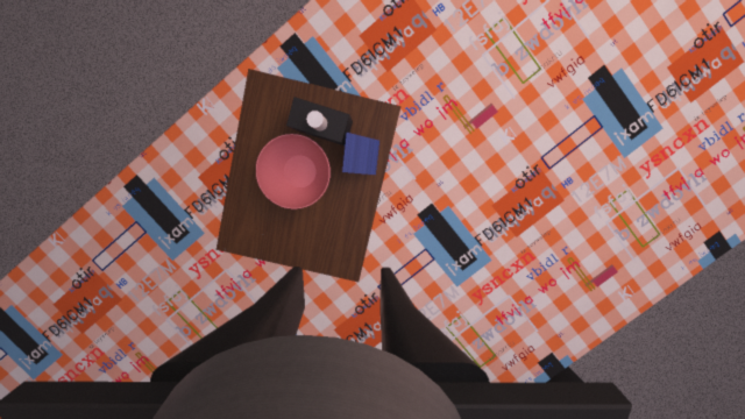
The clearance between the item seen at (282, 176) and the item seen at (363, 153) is 0.017 m.
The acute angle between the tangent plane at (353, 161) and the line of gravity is 35 degrees.
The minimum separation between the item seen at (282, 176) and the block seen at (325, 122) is 0.005 m.
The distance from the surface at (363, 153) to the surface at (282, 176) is 0.118 m.
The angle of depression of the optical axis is 82 degrees.
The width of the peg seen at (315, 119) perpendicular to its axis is 0.017 m.
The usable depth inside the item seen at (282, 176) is 0.039 m.
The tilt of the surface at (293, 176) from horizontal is 1 degree.
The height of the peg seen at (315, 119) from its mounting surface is 0.033 m.
